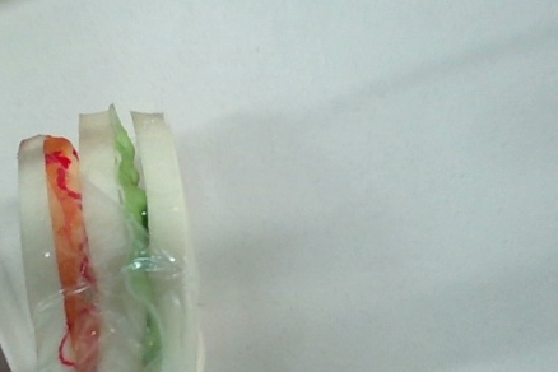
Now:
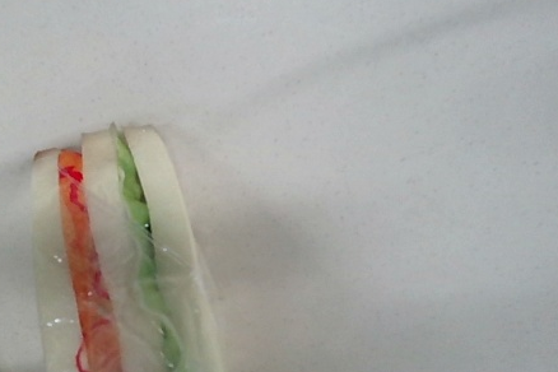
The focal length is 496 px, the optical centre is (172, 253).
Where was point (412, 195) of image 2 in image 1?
[370, 201]
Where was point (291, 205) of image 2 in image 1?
[276, 211]
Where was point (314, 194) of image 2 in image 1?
[294, 201]
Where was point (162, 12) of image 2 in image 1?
[174, 63]
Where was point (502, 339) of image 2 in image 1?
[445, 314]
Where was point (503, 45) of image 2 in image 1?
[432, 87]
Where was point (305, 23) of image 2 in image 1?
[283, 71]
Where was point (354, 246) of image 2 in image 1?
[327, 242]
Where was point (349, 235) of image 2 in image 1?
[322, 233]
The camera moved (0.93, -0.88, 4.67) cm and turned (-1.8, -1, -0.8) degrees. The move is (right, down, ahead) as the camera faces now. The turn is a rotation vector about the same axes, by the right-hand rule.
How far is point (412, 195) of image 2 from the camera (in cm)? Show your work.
Same point in image 1: (370, 201)
Lens distortion: small
Corrected for the turn = (370, 201) rotated by (1.8, 1, 0.8) degrees = (382, 188)
Parallax in x = 382 - 412 = -30 px
Pixels from centre = 382 - 172 = 210 px
Depth = (focal length * move right - pixels from centre * move ahead) / parallax = (496 * 0.93 - 210 * 4.67) / (-30) = (461.28 - 980.7) / (-30) = -519.42 / (-30) = 17.3 cm
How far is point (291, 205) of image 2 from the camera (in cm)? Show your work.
Same point in image 1: (276, 211)
Lens distortion: small
Corrected for the turn = (276, 211) rotated by (1.8, 1, 0.8) degrees = (286, 197)
Parallax in y = 197 - 205 = -8 px, too small to triangulate
Depth by eye: about 17.7 cm
